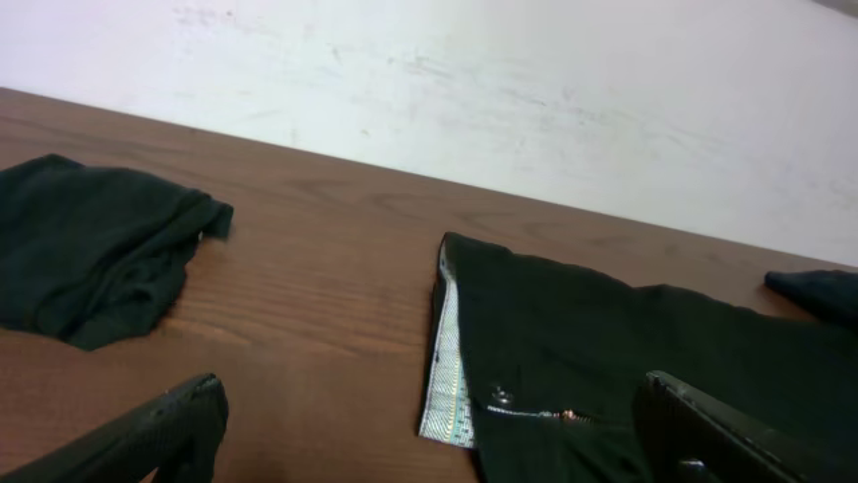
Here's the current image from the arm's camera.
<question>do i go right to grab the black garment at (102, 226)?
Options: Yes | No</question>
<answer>No</answer>
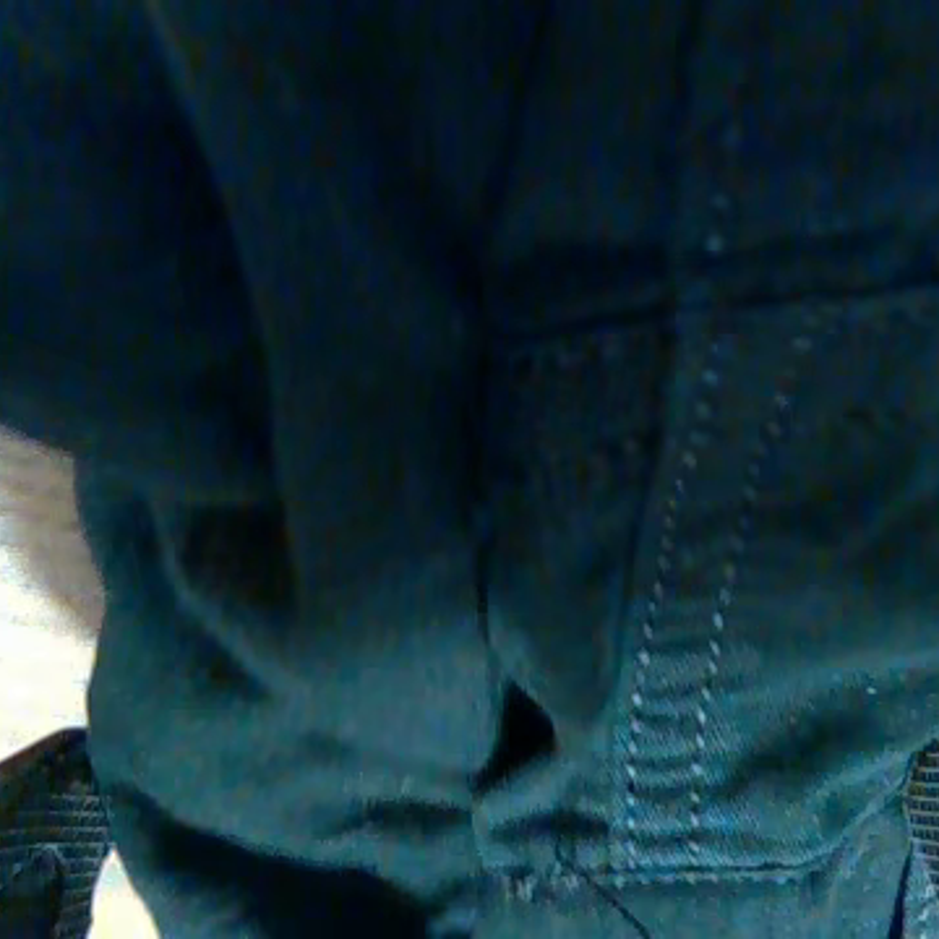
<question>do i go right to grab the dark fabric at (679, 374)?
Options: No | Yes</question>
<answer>Yes</answer>
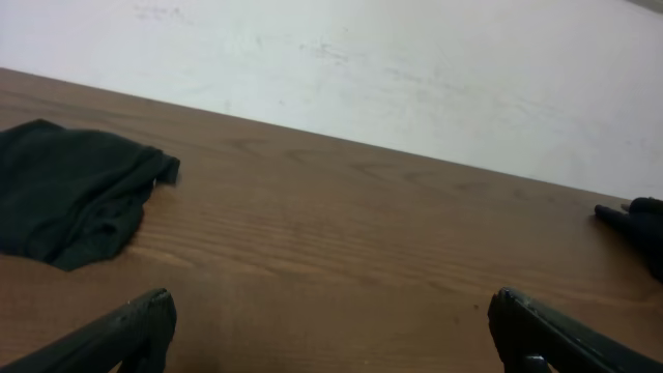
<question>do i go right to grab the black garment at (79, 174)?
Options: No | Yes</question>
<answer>No</answer>
